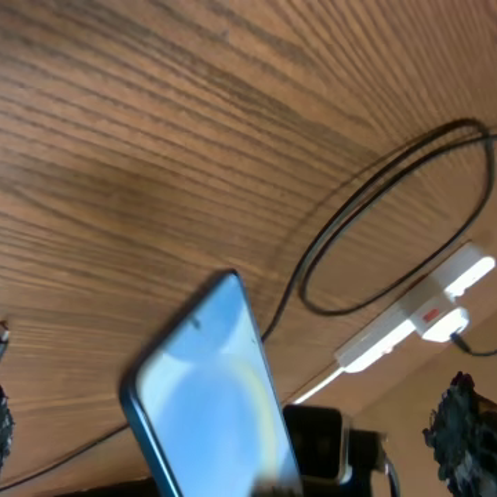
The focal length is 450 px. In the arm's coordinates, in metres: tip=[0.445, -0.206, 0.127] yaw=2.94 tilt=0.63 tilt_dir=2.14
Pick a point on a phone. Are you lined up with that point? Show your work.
Phone: at (196, 391)
Going straight down, the gripper lands at: (71, 95)
Offset right in the image ≈ 0.001 m
Offset up in the image ≈ -0.048 m
Image right, in the arm's axes = (cos(yaw), sin(yaw)) = (cos(2.94), sin(2.94)) = (-0.980, 0.200)
Image up, in the arm's axes = (-sin(yaw), cos(yaw)) = (-0.200, -0.980)
Move = offset right · image right + offset up · image up = 0.001 · (-0.980, 0.200) + (-0.048) · (-0.200, -0.980) = (0.009, 0.047) m
New position = tip + move = (0.445, -0.206) + (0.009, 0.047) = (0.454, -0.159) m
Length of the move = √(0.009² + 0.047²) = 0.048 m
Lined up (within 0.02 m)? 0.048 ≥ 0.02, so no
